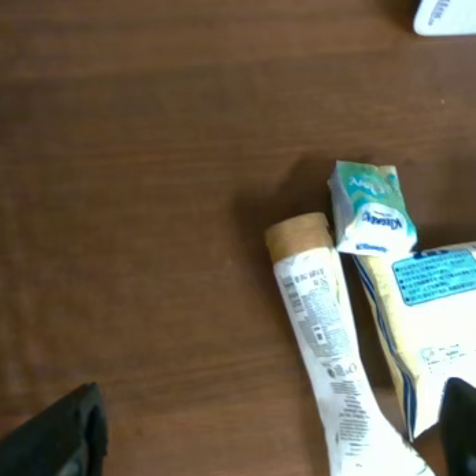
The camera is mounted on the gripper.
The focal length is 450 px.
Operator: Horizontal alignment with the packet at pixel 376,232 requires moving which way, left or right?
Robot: It's right for the packet at pixel 376,232.
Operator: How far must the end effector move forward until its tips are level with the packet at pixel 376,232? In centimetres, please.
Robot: About 21.8 centimetres.
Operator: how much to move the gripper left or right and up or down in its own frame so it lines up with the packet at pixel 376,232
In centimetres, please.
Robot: Shift 7.1 centimetres right and 5.7 centimetres down.
